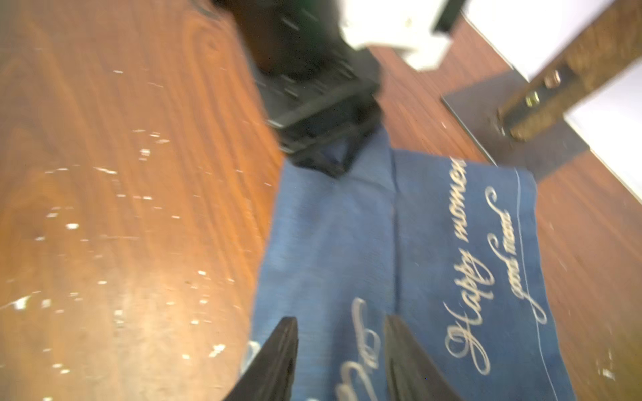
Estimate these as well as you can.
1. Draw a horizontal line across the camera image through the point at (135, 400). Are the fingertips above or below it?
In the camera image, the fingertips are above the point at (135, 400).
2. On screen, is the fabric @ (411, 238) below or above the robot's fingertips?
In the image, the fabric @ (411, 238) is above the robot's fingertips.
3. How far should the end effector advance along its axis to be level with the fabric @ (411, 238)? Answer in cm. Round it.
11 cm.
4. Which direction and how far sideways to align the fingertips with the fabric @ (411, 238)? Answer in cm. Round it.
From here, 8 cm right.
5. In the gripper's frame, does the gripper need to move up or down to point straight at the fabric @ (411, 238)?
Move the gripper down.
